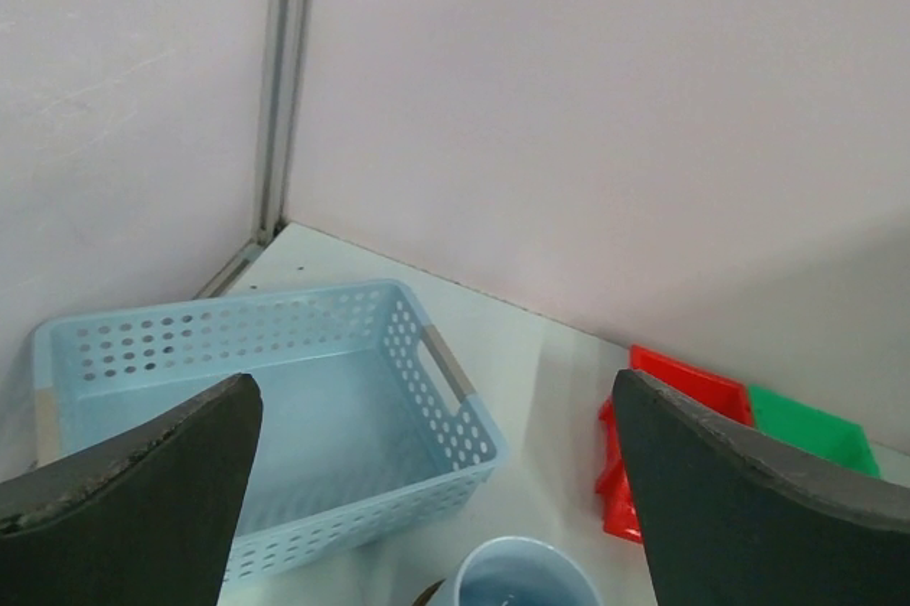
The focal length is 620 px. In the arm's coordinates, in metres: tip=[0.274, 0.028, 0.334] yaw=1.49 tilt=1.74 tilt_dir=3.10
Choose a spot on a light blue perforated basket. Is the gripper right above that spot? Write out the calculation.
Light blue perforated basket: at (380, 439)
Going straight down, the gripper lands: below the picture
Error right in the picture ≈ 0.027 m
Error up in the picture ≈ 0.243 m
Picture right, in the arm's axes = (cos(yaw), sin(yaw)) = (cos(1.49), sin(1.49)) = (0.081, 0.997)
Picture up, in the arm's axes = (-sin(yaw), cos(yaw)) = (-0.997, 0.081)
Move = error right · picture right + error up · picture up = 0.027 · (0.081, 0.997) + 0.243 · (-0.997, 0.081) = (-0.240, 0.047) m
Goal = tip + move = (0.274, 0.028) + (-0.240, 0.047) = (0.034, 0.075) m
Length of the move = √((-0.240)² + 0.047²) = 0.245 m
Lined up (within 0.02 m)? 0.245 ≥ 0.02, so no
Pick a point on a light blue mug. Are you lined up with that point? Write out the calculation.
Light blue mug: at (519, 603)
Going straight down, the gripper lands: below the picture
Error right in the picture ≈ 0.127 m
Error up in the picture ≈ 0.091 m
Picture right, in the arm's axes = (cos(yaw), sin(yaw)) = (cos(1.49), sin(1.49)) = (0.081, 0.997)
Picture up, in the arm's axes = (-sin(yaw), cos(yaw)) = (-0.997, 0.081)
Move = error right · picture right + error up · picture up = 0.127 · (0.081, 0.997) + 0.091 · (-0.997, 0.081) = (-0.080, 0.134) m
Goal = tip + move = (0.274, 0.028) + (-0.080, 0.134) = (0.194, 0.162) m
Length of the move = √((-0.080)² + 0.134²) = 0.156 m
Lined up (within 0.02 m)? 0.156 ≥ 0.02, so no
